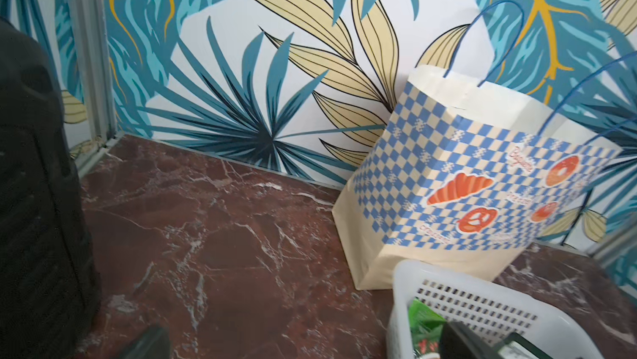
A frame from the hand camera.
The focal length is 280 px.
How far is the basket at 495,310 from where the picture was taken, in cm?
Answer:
37.2cm
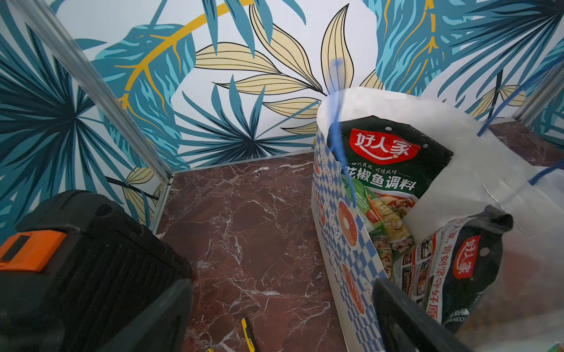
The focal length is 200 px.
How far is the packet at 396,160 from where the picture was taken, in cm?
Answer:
33.1cm
